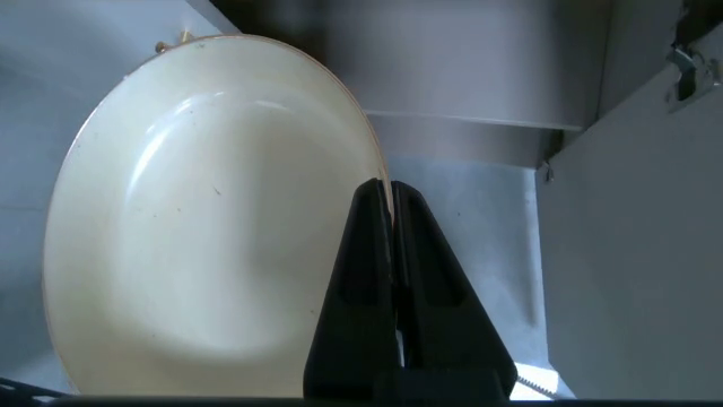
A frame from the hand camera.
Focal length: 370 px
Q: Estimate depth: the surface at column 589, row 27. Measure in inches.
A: 20.3 inches
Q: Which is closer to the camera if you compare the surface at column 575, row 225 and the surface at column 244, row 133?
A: The surface at column 244, row 133
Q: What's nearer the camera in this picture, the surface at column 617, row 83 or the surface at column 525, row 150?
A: The surface at column 617, row 83
